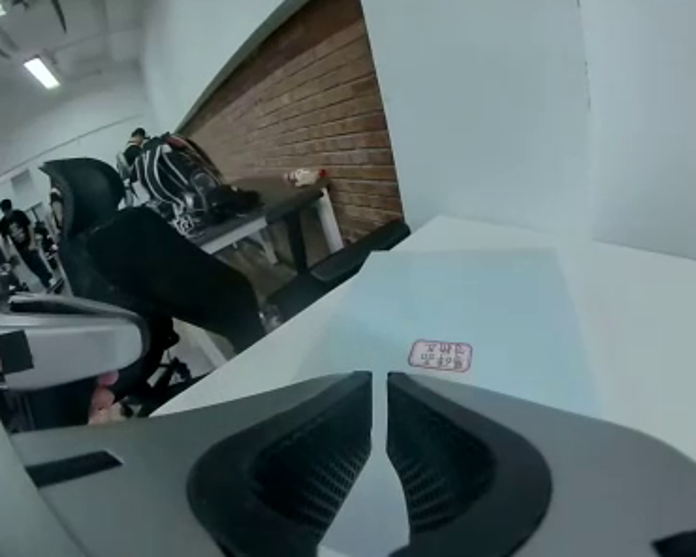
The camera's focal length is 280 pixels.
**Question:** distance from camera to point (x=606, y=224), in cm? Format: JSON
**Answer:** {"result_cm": 33.7}

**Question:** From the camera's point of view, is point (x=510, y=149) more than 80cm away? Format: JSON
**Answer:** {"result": false}

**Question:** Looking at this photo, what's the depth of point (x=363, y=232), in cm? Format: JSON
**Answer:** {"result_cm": 124.8}

